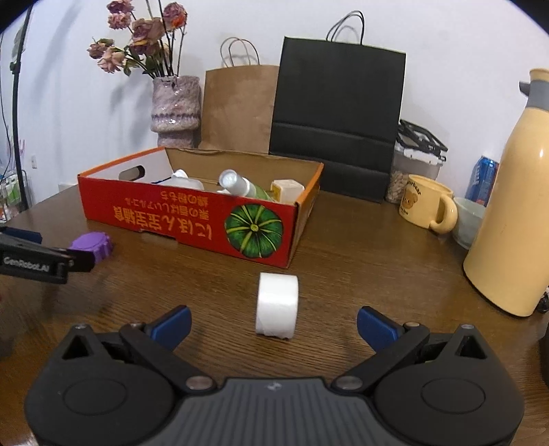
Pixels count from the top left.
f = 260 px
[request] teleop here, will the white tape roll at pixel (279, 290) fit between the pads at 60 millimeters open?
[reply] Yes.
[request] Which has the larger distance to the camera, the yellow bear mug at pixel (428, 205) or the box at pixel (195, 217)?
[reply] The yellow bear mug.
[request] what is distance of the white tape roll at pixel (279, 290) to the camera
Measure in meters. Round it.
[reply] 0.17 meters.
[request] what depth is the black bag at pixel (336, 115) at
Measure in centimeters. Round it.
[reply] 45 centimeters.
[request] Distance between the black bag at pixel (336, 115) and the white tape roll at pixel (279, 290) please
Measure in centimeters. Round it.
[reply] 42 centimeters.
